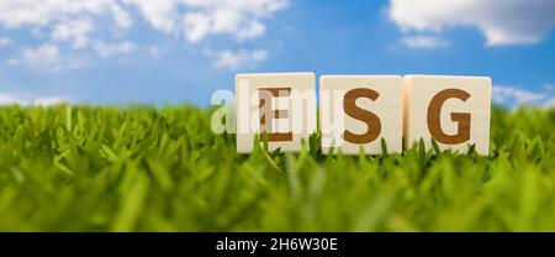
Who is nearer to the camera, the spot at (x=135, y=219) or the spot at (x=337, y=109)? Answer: Looks like the spot at (x=135, y=219).
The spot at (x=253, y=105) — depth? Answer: Roughly 0.353 metres.
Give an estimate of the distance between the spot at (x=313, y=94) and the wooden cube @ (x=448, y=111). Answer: Just about 0.051 metres.
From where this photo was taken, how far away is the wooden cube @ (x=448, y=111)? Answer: 0.364 metres.
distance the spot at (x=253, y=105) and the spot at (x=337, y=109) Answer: 0.029 metres
